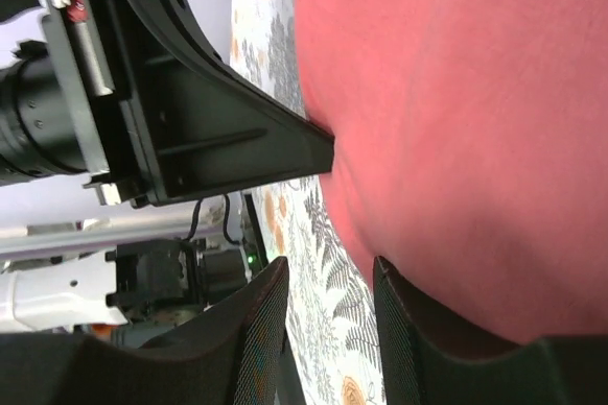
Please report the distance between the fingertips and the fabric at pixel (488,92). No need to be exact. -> About 8 centimeters
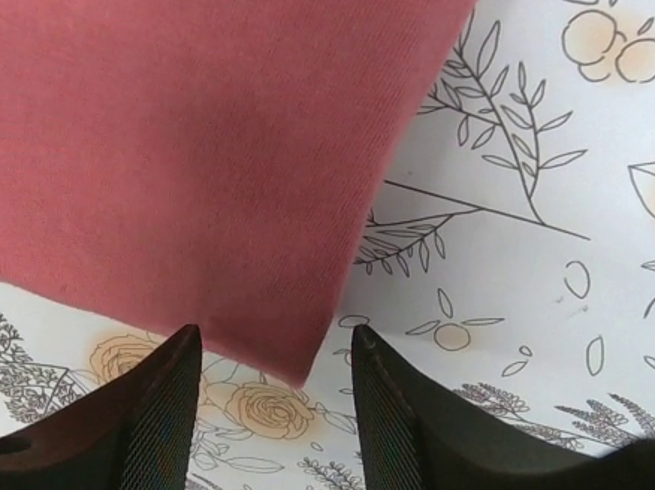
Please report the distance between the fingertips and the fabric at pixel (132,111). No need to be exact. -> About 6 centimeters
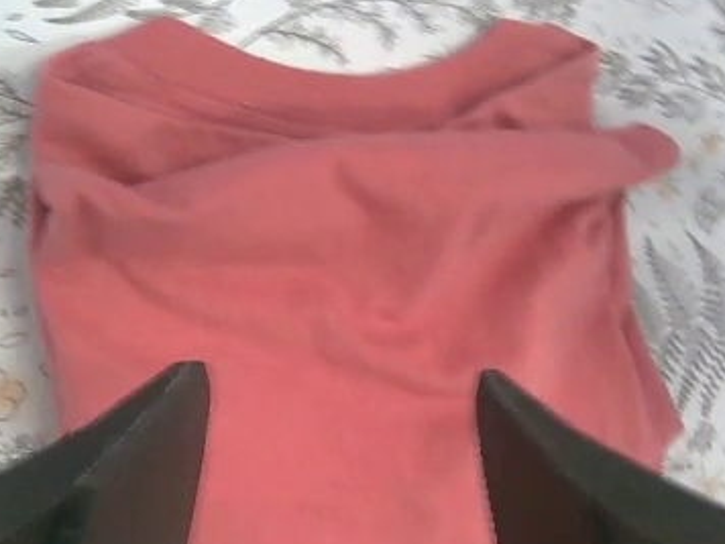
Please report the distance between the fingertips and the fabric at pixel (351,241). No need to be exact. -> About 13 centimeters
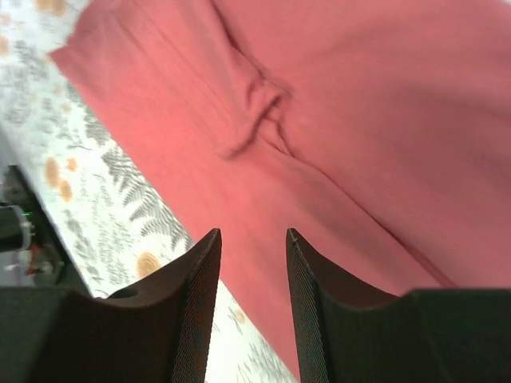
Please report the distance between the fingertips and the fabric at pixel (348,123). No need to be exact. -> About 9 centimeters
